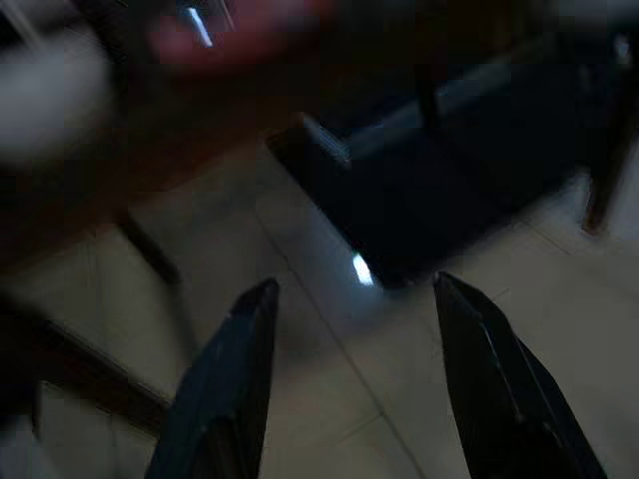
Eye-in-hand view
point 408,452 z distance from camera ... 71 cm
point 69,359 z distance from camera ... 41 cm
point 340,337 z distance from camera ... 88 cm
point 250,314 z distance from camera ... 10 cm
point 556,393 z distance from camera ... 7 cm
